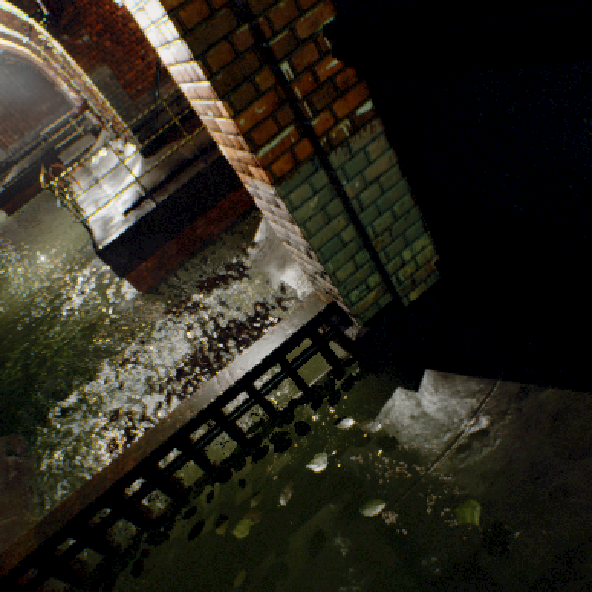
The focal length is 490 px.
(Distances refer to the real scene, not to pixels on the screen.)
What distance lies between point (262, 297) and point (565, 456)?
3489 millimetres

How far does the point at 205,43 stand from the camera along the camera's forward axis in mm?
2427

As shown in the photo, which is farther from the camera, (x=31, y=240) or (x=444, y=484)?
(x=31, y=240)

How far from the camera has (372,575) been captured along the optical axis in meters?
2.52

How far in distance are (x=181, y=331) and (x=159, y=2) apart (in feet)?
30.2

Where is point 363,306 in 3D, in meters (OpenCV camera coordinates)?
(0.45, 0.08, 3.24)

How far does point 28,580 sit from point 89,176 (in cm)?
1582

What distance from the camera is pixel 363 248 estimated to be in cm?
310

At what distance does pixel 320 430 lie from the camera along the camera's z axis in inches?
133

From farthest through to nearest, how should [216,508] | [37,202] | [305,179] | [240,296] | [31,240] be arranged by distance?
[31,240]
[37,202]
[240,296]
[216,508]
[305,179]

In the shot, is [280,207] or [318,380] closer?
[280,207]

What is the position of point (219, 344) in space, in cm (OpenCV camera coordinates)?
(-88, 60, 577)

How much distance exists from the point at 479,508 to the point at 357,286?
1.52m

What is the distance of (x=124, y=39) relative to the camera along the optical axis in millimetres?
11130

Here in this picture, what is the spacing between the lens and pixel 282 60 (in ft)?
7.96

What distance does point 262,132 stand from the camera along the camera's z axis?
2.65 meters

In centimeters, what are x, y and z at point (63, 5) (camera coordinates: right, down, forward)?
(-426, -527, 1028)

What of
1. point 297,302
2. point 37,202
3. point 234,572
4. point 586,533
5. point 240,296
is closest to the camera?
point 586,533

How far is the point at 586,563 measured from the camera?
1895mm

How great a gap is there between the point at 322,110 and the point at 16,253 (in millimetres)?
44355

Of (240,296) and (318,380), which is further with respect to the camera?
(240,296)

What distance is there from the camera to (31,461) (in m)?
5.09

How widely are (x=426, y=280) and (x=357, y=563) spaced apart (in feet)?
5.91
